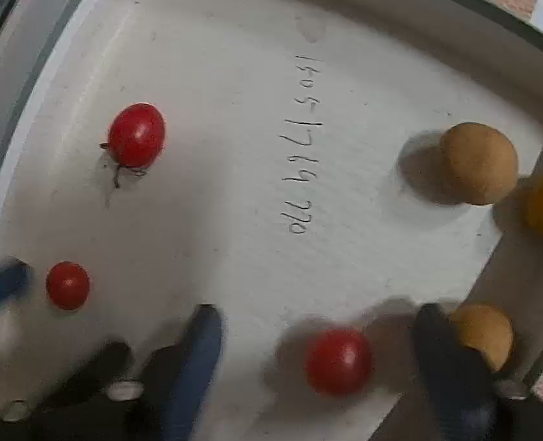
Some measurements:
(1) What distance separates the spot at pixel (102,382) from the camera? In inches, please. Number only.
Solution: 4.9
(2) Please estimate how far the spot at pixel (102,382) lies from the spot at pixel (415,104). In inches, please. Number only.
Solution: 5.7
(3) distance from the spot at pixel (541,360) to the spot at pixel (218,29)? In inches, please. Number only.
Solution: 6.3
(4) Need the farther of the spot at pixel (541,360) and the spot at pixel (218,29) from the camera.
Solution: spot at pixel (218,29)
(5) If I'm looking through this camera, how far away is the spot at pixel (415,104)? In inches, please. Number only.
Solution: 4.8
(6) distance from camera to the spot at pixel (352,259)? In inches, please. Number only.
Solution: 5.1
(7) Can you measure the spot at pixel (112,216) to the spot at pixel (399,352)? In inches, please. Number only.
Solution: 4.8
